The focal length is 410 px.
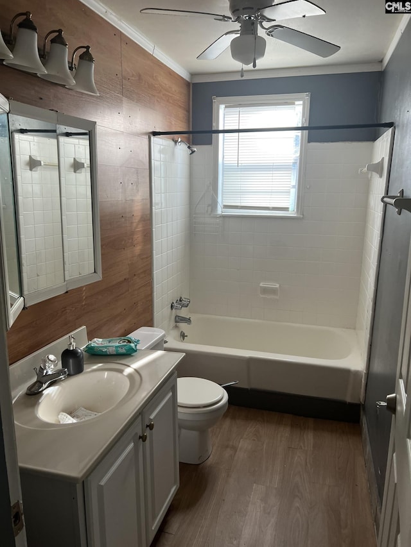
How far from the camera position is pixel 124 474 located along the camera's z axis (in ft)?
4.90

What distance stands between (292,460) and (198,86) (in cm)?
311

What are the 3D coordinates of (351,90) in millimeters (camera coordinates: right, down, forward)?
(1187, -1493, 3297)

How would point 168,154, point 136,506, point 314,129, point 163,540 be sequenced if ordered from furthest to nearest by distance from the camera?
1. point 168,154
2. point 314,129
3. point 163,540
4. point 136,506

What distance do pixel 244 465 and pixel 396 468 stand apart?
4.90 feet

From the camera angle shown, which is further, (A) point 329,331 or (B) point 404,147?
(A) point 329,331

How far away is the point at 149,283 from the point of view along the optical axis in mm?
3039

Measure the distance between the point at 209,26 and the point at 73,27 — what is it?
33.9 inches

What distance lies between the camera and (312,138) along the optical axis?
3.45m

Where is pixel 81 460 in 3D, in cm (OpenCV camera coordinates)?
(-38, 58, 126)

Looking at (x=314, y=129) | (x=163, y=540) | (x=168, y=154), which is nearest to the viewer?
(x=163, y=540)

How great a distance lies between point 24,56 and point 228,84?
7.70ft

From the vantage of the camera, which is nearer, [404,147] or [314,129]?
[404,147]

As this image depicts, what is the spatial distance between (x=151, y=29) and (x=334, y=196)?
194 cm

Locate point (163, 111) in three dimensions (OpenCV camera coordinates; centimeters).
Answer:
(-32, -124, 311)

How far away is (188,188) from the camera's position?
12.4ft

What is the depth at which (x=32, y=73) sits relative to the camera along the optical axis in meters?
1.72

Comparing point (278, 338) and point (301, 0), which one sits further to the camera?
point (278, 338)

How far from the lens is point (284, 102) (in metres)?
3.47

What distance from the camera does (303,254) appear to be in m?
3.65

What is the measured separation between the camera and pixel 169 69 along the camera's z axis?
3.17 m

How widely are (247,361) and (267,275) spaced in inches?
40.1

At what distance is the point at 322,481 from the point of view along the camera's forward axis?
234 cm
